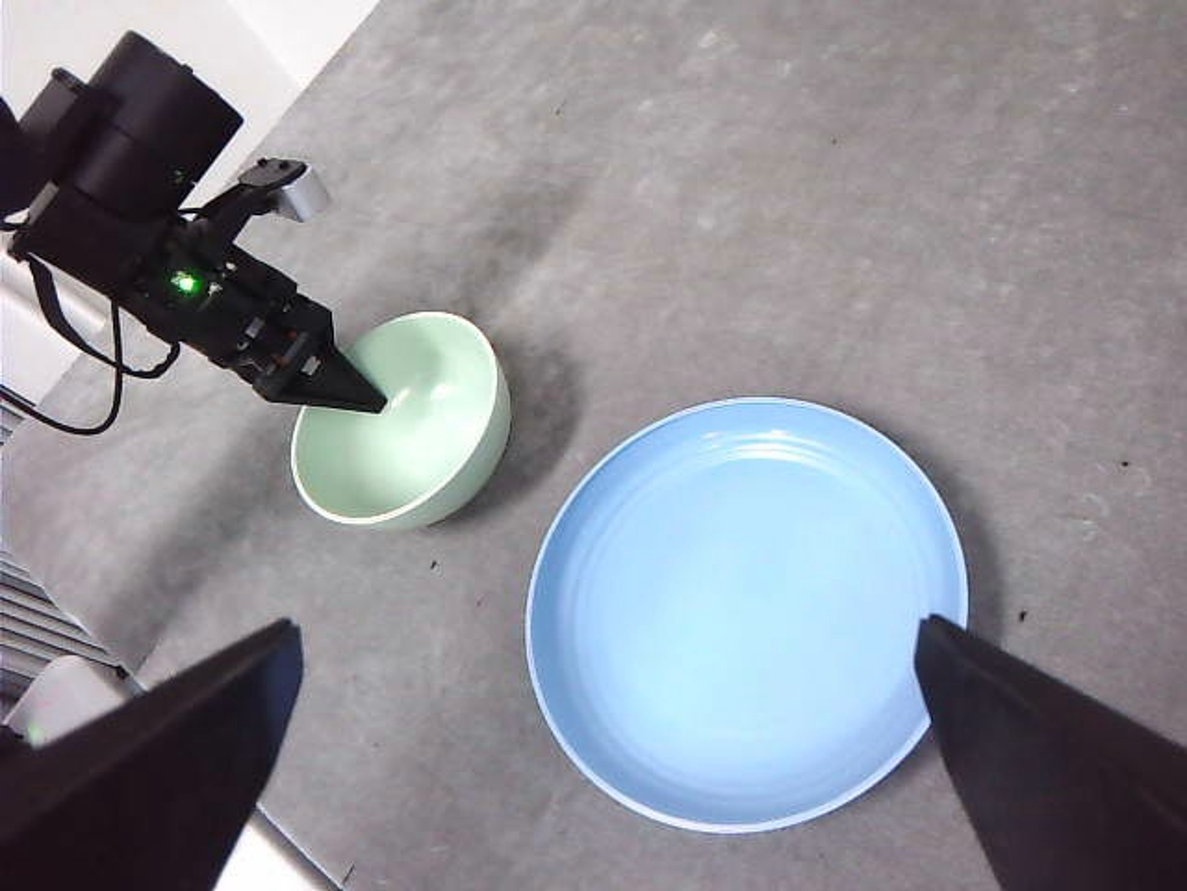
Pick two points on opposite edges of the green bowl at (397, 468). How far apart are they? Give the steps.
Real span ~ 13.2 cm
Edge pixels: (337, 520), (479, 332)
Span in the image = sqrt((479 - 337)**2 + (520 - 332)**2) = 236 px
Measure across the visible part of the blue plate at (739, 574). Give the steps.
Real span ~ 19.5 cm
Edge pixels: (666, 823), (818, 406)
Span in the image = sqrt((818 - 666)**2 + (823 - 406)**2) = 444 px
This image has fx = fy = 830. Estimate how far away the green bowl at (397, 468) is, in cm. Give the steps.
Depth = focal length * real span / span in the image = 830 * 13.2 / 236 = 46.4 cm
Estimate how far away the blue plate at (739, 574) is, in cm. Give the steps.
Depth = focal length * real span / span in the image = 830 * 19.5 / 444 = 36.5 cm
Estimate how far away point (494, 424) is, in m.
0.455
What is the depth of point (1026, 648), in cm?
33.6
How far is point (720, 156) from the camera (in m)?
0.544
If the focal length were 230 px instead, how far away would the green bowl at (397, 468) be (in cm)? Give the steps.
Depth = focal length * real span / span in the image = 230 * 13.2 / 236 = 12.9 cm
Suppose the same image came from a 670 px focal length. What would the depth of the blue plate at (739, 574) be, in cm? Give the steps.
Depth = focal length * real span / span in the image = 670 * 19.5 / 444 = 29.4 cm
